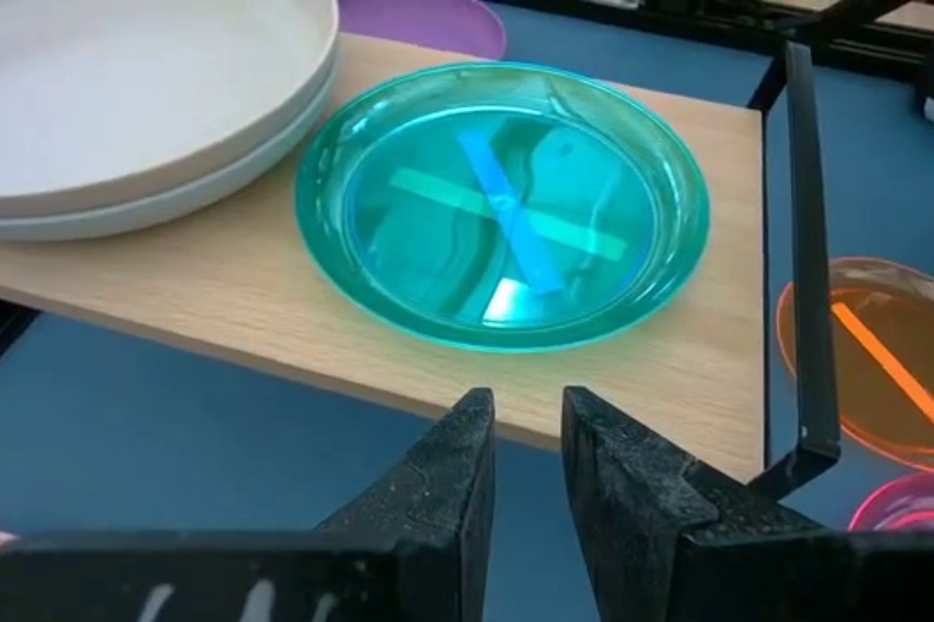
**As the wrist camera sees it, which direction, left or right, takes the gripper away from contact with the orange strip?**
left

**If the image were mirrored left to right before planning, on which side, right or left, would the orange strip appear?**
left

